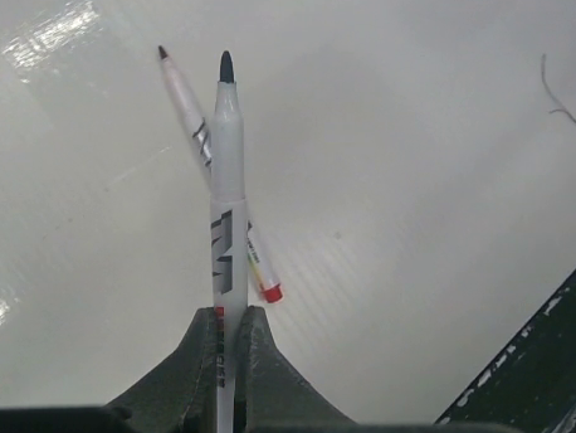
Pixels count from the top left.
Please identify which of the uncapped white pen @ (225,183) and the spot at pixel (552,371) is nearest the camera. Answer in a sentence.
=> Measured from the camera, the closer of the uncapped white pen @ (225,183) and the spot at pixel (552,371) is the uncapped white pen @ (225,183).
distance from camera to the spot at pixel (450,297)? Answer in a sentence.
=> From where the picture was taken, the spot at pixel (450,297) is about 293 mm away.
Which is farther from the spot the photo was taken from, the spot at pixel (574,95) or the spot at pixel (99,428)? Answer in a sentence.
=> Of the spot at pixel (574,95) and the spot at pixel (99,428), the camera is farther from the spot at pixel (574,95).
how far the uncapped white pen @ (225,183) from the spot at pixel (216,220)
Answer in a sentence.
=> Measured point to point, the uncapped white pen @ (225,183) and the spot at pixel (216,220) are 11 mm apart.
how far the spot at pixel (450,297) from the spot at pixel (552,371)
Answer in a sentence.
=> As the crow flies, the spot at pixel (450,297) to the spot at pixel (552,371) is 95 mm.
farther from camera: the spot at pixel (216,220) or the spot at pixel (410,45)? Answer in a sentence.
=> Of the spot at pixel (216,220) and the spot at pixel (410,45), the one with the larger depth is the spot at pixel (410,45).
